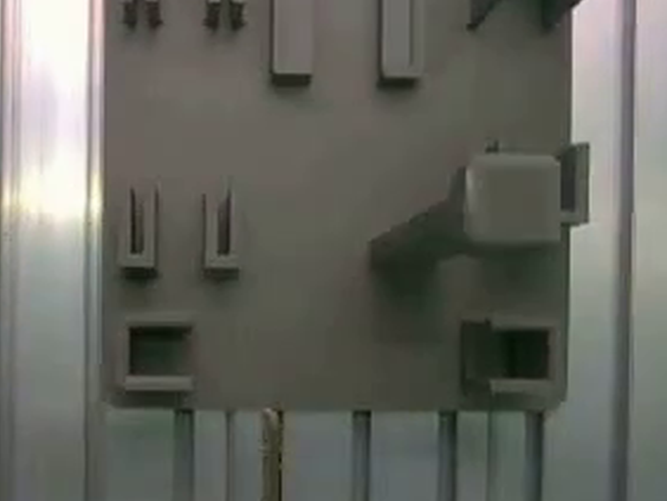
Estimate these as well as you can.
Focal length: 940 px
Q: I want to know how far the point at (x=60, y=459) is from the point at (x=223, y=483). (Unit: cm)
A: They're about 7.3cm apart.
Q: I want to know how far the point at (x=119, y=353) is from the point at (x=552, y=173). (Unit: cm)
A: They're about 17.7cm apart.
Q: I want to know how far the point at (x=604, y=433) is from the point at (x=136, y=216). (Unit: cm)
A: They're about 23.2cm apart.
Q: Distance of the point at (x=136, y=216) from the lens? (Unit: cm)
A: Close to 39.3cm.
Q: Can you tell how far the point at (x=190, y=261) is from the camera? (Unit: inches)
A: Close to 16.1in.
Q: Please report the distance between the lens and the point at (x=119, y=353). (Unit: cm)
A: It's 36.5cm away.
